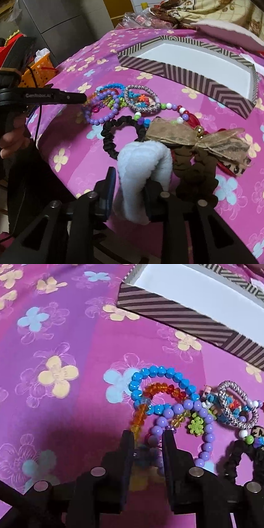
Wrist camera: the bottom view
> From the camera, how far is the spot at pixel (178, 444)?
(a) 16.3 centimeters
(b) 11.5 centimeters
(a)
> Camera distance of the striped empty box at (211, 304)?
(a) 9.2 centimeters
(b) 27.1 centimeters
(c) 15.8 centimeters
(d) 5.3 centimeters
(b)
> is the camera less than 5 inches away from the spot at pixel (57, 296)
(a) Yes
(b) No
(b)
